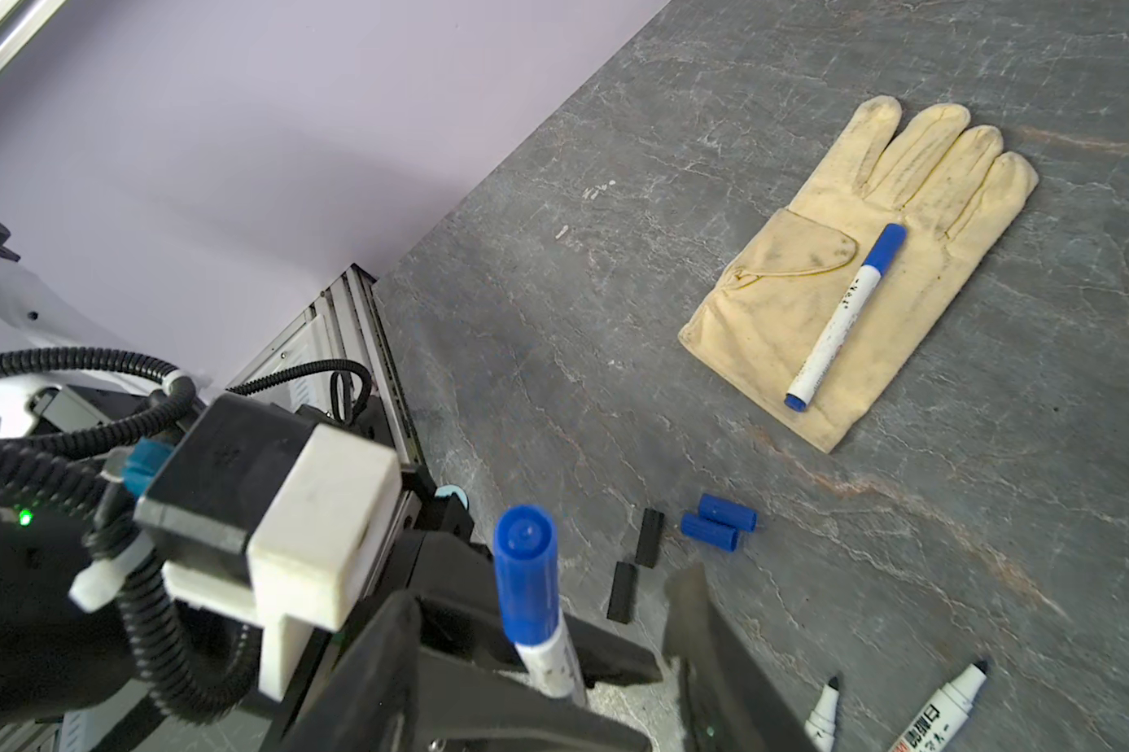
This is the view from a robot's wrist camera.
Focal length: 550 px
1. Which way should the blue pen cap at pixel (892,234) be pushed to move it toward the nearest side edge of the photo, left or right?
right
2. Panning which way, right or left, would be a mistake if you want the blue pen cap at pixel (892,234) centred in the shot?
left
